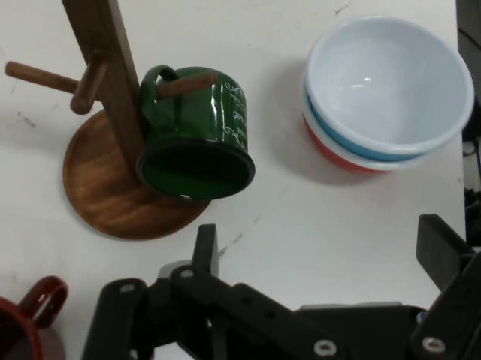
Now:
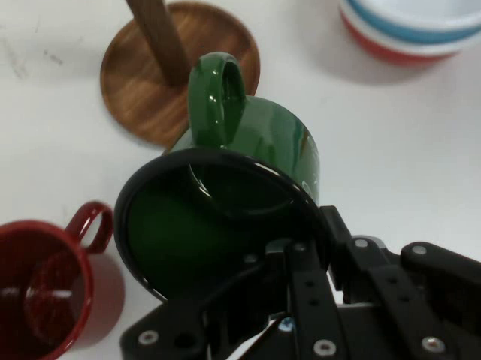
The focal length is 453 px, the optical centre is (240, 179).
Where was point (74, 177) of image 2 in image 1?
[30, 244]
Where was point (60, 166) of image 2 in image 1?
[17, 231]
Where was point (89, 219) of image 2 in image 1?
[44, 295]
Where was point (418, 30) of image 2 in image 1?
[369, 149]
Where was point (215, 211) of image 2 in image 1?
hidden
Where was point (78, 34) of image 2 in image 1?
[54, 103]
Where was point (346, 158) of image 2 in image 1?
[297, 250]
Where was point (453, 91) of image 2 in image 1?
[395, 198]
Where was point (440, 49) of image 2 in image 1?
[386, 166]
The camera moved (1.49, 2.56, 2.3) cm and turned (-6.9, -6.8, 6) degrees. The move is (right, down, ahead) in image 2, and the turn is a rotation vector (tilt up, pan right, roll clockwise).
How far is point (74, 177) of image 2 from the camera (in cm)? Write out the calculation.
In image 1: (30, 244)
Lens distortion: small
Without the rotation = (30, 244) rotated by (6.9, 6.8, -6) degrees = (99, 205)
Disparity in y = 205 - 177 = 28 px
Pixels from centre = 205 - 179 = 26 px
Depth = (focal length * move down - pixels from centre * move ahead) / disparity = (453 * 2.56 - 26 * 2.3) / 28 = (1159.68 - 59.8) / 28 = 1099.88 / 28 = 39.3 cm
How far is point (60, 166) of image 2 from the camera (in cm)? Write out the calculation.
In image 1: (17, 231)
Lens distortion: small
Without the rotation = (17, 231) rotated by (6.9, 6.8, -6) degrees = (85, 194)
Disparity in y = 194 - 166 = 28 px
Pixels from centre = 194 - 179 = 15 px
Depth = (focal length * move down - pixels from centre * move ahead) / disparity = (453 * 2.56 - 15 * 2.3) / 28 = (1159.68 - 34.5) / 28 = 1125.18 / 28 = 40.2 cm
